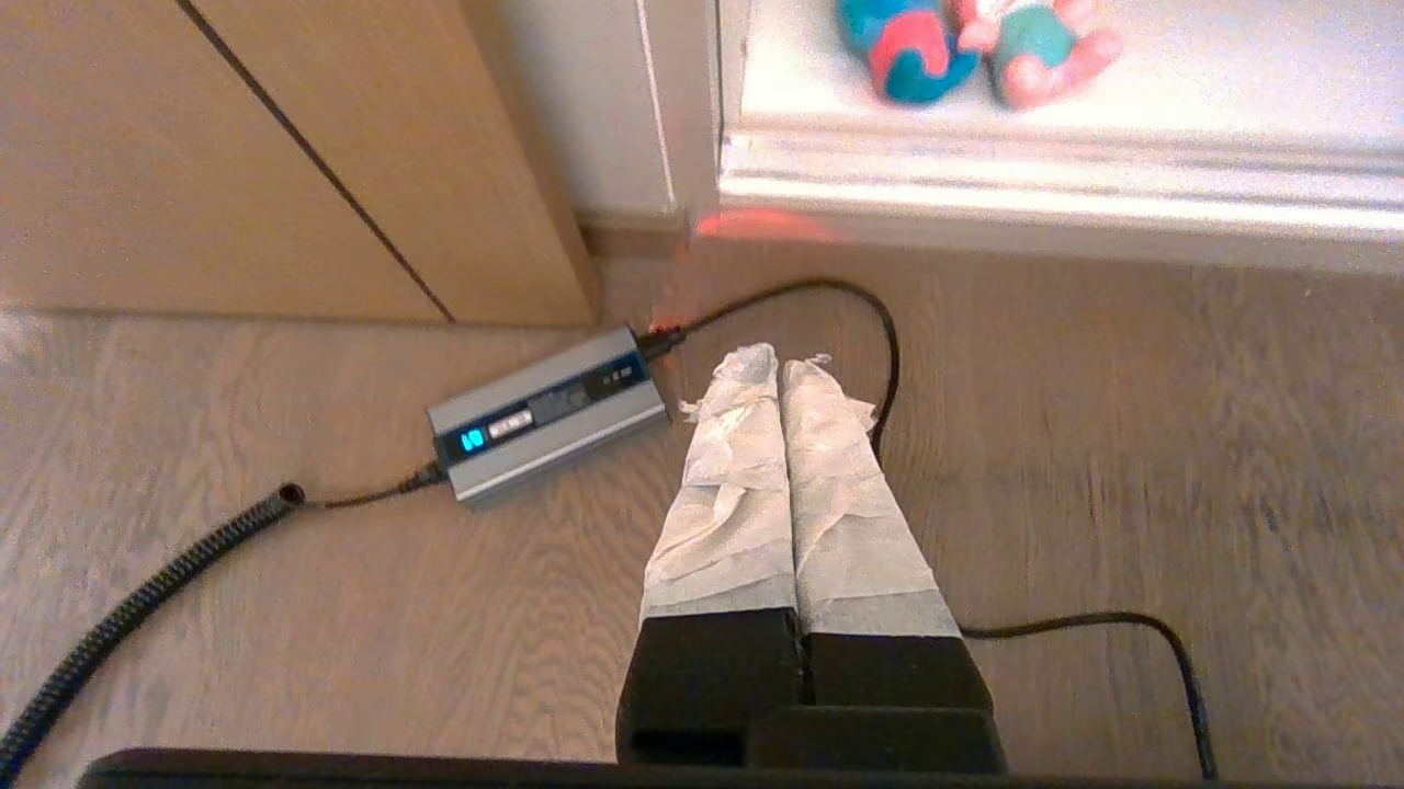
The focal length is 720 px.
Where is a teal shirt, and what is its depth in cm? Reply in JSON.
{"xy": [1037, 49], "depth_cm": 70.4}
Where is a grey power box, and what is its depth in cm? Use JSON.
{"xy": [548, 414], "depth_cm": 70.3}
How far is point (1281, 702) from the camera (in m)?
0.628
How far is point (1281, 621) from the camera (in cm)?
65.2
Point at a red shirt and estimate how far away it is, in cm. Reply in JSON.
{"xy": [908, 39], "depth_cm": 70.5}
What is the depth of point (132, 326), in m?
0.817
